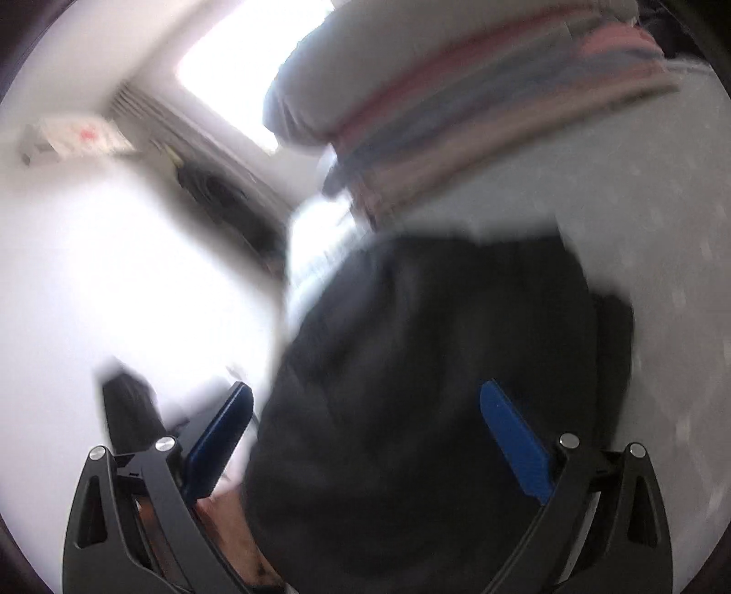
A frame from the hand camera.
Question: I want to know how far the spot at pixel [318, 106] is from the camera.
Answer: 43.9 centimetres

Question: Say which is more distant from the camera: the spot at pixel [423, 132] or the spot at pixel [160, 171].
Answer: the spot at pixel [160, 171]

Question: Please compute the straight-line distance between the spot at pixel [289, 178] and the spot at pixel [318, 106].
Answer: 164.0 centimetres

